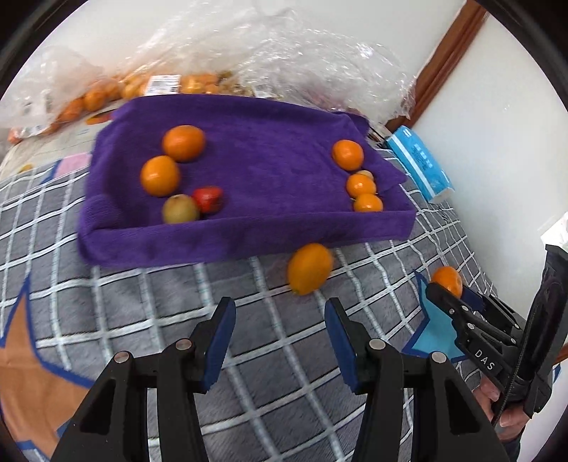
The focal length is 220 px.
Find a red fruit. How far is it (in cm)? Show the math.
Location: (208, 198)
Endpoints: (207, 186), (207, 214)
Span in pixels = 214 - 186 = 28 px
True span ≈ 2.1 cm
Depth = focal length * true span / span in pixels = 220 * 2.1 / 28 = 16.5 cm
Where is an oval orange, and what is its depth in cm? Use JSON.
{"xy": [160, 175], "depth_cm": 14.4}
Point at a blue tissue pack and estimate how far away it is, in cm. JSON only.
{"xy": [432, 182], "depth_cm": 30.8}
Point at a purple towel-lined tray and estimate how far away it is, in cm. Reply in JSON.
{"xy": [267, 153], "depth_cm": 23.5}
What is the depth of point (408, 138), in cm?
32.7
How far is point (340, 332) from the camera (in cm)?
8.8
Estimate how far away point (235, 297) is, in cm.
15.0
